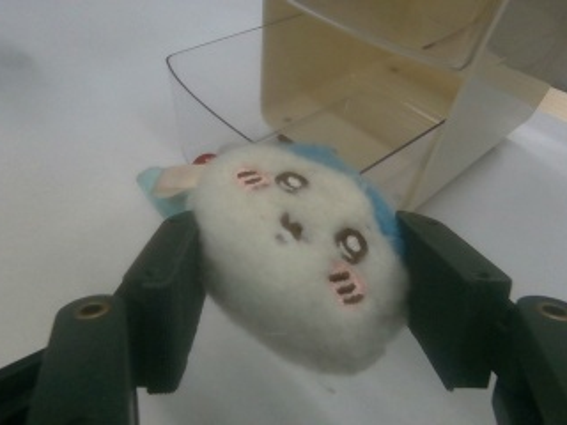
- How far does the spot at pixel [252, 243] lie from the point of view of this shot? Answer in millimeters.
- roughly 81 millimeters
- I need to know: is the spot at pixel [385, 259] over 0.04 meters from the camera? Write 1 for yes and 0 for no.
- 1
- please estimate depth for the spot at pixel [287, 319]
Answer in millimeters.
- roughly 75 millimeters
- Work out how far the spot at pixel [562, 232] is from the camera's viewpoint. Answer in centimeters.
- roughly 24.3 centimeters
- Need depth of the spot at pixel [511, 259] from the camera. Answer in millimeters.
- roughly 227 millimeters
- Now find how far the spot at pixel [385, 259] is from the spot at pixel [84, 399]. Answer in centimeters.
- roughly 6.2 centimeters
